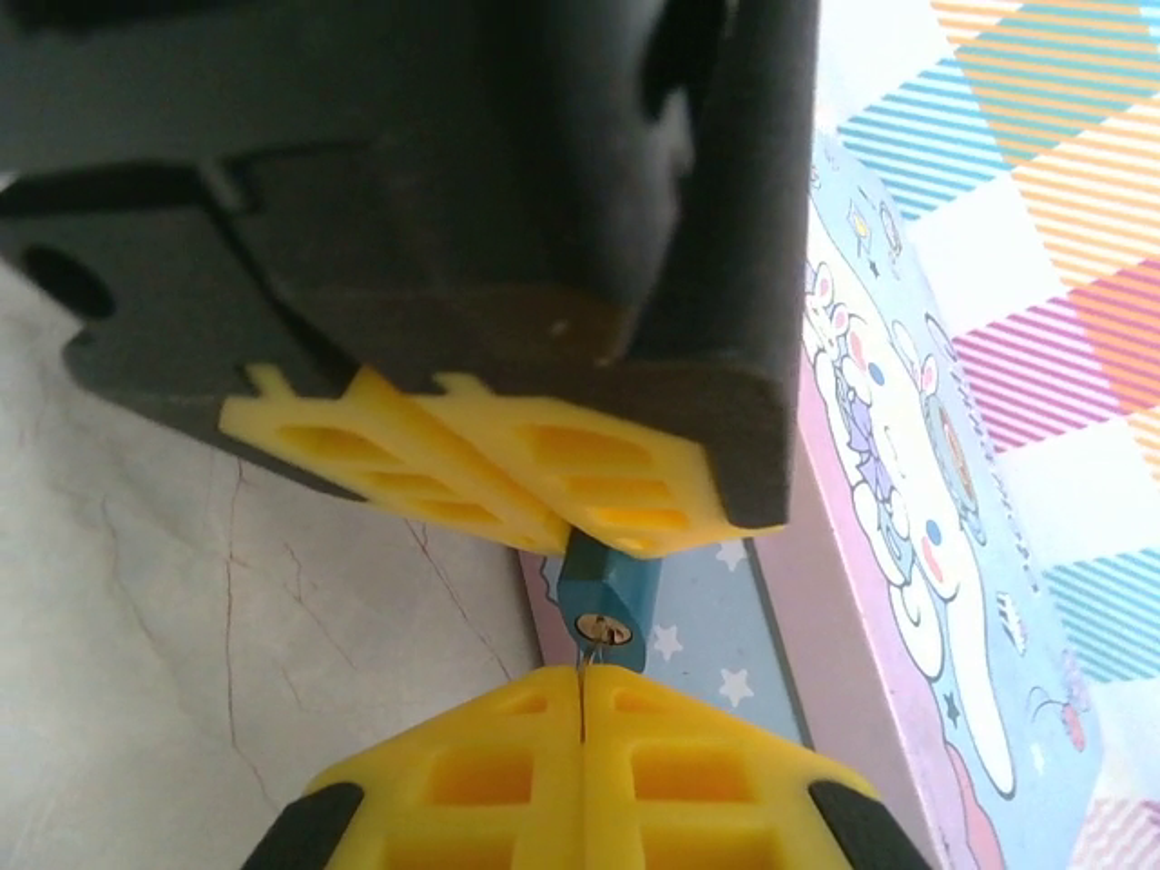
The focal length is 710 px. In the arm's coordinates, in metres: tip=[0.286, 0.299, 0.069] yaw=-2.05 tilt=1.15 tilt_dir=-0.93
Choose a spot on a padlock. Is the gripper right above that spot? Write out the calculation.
Padlock: pixel (608, 584)
Going straight down, the gripper lands at: (369, 742)
Error right in the image ≈ -0.003 m
Error up in the image ≈ 0.013 m
Image right, in the arm's axes = (cos(yaw), sin(yaw)) = (cos(-2.05), sin(-2.05)) = (-0.461, -0.887)
Image up, in the arm's axes = (-sin(yaw), cos(yaw)) = (0.887, -0.461)
Move = error right × image right + error up × image up = -0.003 × (-0.461, -0.887) + 0.013 × (0.887, -0.461) = (0.013, -0.003) m
Target = tip + move = (0.286, 0.299) + (0.013, -0.003) = (0.299, 0.296) m
Distance to move = √(0.013² + (-0.003)²) = 0.013 m
Lined up (within 0.02 m)? 0.013 < 0.02, so yes
